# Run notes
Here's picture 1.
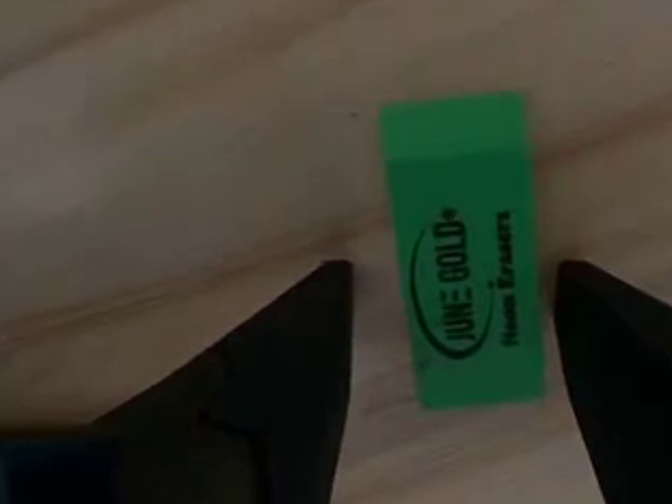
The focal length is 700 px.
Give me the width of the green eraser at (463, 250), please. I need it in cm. 2.0 centimetres
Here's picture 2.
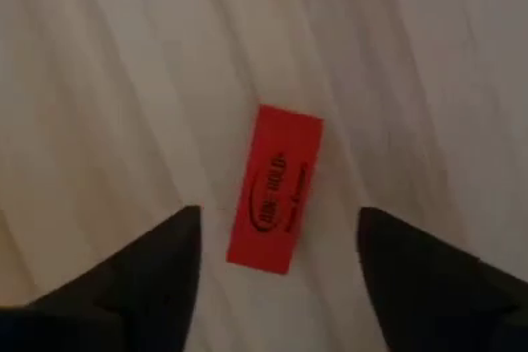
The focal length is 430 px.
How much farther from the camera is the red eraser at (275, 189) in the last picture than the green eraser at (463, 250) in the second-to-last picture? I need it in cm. 2.9 centimetres
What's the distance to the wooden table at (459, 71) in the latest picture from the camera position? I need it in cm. 13.3 centimetres
